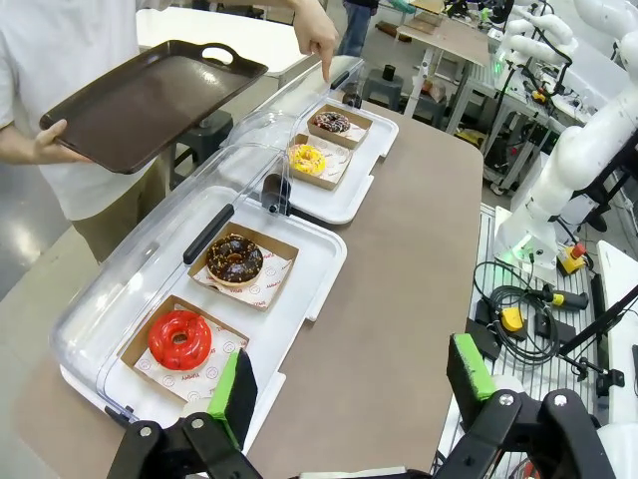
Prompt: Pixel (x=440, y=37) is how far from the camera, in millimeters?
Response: 1993 millimeters

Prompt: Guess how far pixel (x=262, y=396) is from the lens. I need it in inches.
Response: 18.1 inches

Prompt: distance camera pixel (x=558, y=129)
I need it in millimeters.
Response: 1884 millimeters

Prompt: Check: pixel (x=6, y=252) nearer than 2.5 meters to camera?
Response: yes

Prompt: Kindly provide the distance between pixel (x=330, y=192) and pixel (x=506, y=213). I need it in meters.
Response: 0.654 meters

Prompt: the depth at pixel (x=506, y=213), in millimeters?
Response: 1054 millimeters

